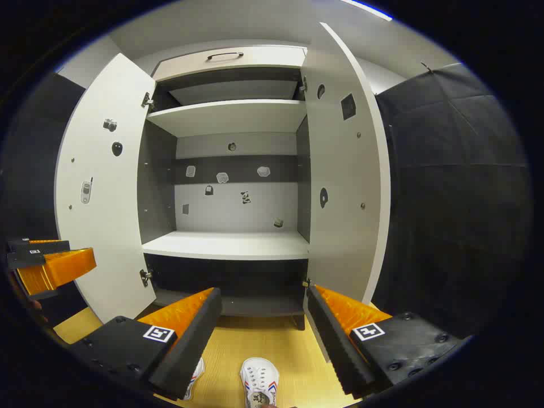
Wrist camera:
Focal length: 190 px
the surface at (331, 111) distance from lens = 27 cm
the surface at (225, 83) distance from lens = 50 cm
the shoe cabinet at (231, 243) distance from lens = 50 cm
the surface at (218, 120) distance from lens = 53 cm
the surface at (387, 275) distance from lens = 83 cm
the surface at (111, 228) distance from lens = 29 cm
